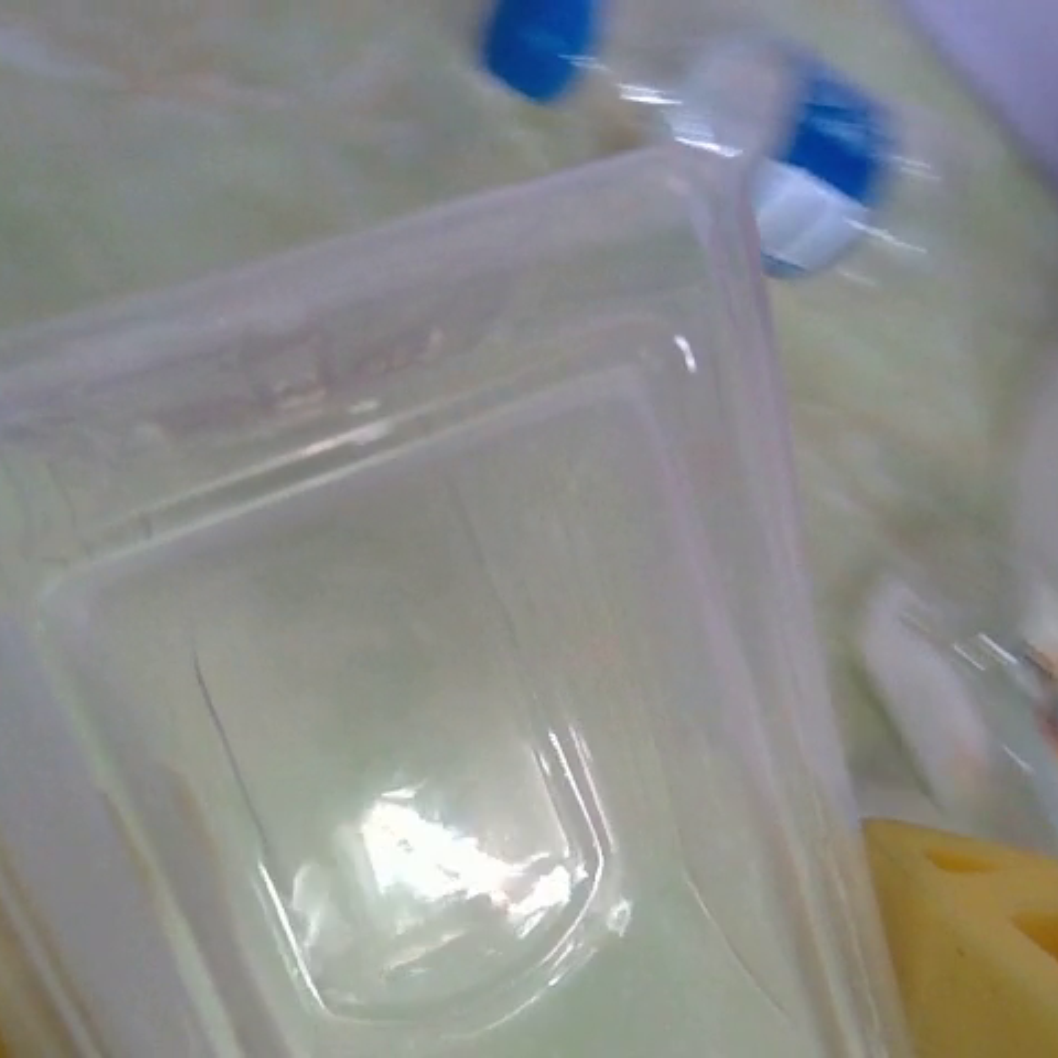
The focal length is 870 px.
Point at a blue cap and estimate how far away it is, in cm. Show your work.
Pixel: (536, 38)
Opposite edges: (483, 51), (589, 51)
Apparent span = 589 − 483 = 106 px
Physical span ≈ 2.6 cm
Distance = focal length × physical span ÷ apparent span = 870 × 2.6 ÷ 106 = 21.3 cm
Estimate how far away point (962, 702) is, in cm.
35.6
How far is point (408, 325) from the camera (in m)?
0.230
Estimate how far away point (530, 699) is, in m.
0.249
